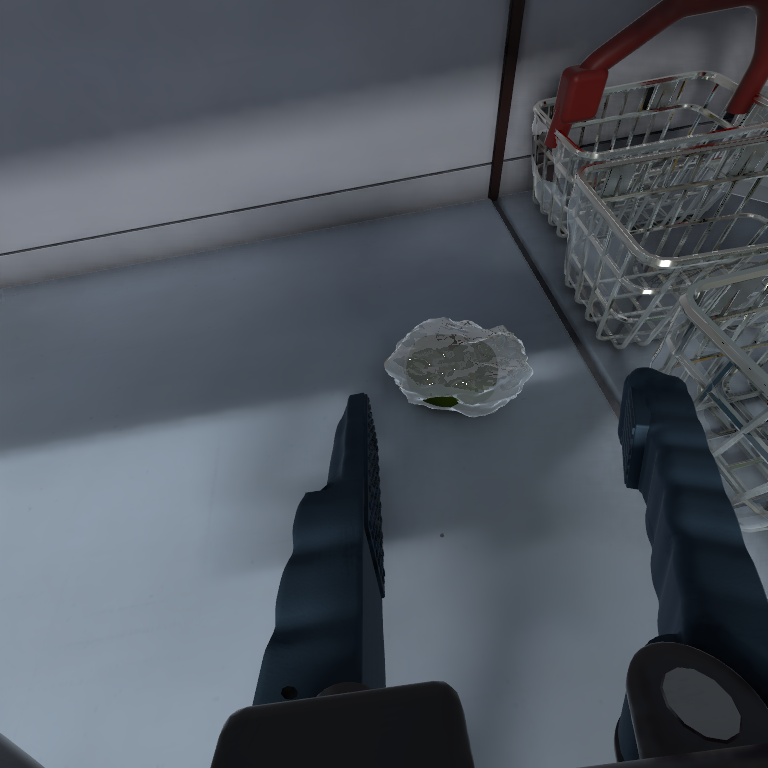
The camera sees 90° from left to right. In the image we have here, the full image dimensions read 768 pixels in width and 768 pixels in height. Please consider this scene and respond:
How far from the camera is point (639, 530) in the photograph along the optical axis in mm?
188

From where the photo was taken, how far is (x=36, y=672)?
182mm

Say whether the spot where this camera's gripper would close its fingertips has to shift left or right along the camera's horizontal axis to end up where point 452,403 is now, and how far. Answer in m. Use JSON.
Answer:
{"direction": "right", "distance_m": 0.046}

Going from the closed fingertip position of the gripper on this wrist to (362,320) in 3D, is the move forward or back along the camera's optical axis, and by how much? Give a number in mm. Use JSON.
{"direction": "forward", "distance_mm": 90}

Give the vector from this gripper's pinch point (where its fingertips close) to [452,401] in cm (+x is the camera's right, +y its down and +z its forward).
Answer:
(4.6, -0.9, 2.1)

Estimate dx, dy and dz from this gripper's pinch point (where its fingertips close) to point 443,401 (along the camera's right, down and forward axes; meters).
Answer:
(0.041, -0.009, 0.022)

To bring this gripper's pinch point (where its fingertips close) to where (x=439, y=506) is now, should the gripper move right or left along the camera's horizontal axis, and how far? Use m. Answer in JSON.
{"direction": "right", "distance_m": 0.035}

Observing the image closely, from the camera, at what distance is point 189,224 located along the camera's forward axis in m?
0.351

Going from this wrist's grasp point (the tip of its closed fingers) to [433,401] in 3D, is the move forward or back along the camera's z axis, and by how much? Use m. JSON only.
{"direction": "forward", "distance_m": 0.025}

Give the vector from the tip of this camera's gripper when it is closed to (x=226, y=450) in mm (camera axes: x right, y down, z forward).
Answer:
(-94, 22, 38)

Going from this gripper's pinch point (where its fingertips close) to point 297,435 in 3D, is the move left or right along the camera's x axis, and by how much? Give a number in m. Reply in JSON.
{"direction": "left", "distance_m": 0.049}

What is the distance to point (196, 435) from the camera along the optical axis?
0.249 metres

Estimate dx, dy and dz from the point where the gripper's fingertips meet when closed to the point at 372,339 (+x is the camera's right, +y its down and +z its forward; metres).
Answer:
(-0.003, -0.053, 0.078)

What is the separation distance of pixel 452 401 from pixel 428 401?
15 millimetres

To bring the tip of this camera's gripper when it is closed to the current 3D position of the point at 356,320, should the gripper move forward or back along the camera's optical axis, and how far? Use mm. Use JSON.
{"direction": "forward", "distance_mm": 91}

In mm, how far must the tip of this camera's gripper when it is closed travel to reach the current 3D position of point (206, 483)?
112

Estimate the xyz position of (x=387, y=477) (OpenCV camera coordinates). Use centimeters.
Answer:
(0.2, 5.4, 21.8)

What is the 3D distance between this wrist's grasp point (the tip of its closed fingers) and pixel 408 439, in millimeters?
37
